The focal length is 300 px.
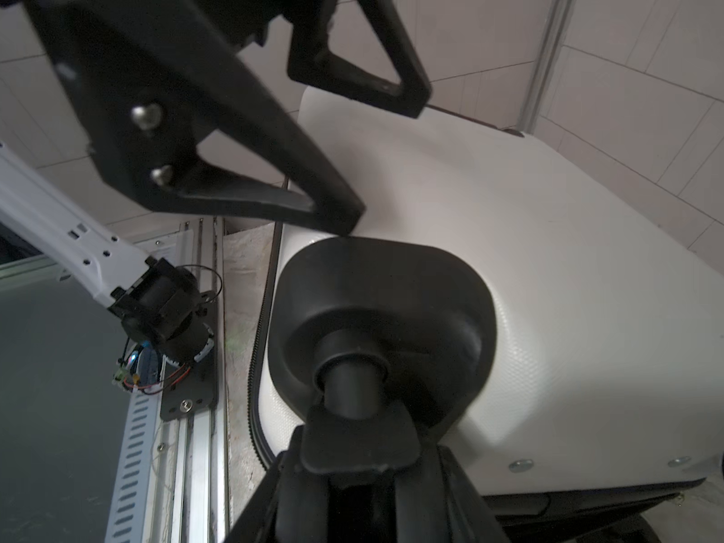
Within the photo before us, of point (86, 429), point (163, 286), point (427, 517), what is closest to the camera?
point (427, 517)

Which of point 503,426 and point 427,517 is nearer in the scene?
point 427,517

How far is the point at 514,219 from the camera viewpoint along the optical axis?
0.488 feet

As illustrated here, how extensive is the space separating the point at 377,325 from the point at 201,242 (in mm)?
646

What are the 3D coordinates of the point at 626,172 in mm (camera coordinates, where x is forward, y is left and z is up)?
(545, -477, 166)

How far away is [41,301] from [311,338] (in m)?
0.733

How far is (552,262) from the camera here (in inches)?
5.11

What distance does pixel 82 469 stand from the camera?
1.212ft

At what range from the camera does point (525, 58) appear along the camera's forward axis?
0.644 metres

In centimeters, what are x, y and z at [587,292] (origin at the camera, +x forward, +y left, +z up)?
(12.2, -9.2, -0.8)

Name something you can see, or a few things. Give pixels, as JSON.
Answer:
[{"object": "zippers", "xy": [261, 328]}, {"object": "corner wheel", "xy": [355, 375]}]

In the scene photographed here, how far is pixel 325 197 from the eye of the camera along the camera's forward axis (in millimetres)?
103

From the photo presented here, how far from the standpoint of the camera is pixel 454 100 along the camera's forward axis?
66.8 cm

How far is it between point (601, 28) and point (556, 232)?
628mm

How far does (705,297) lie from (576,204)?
76 mm

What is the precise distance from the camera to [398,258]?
107mm

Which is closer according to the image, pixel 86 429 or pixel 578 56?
pixel 86 429

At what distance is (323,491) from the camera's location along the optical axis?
66 mm
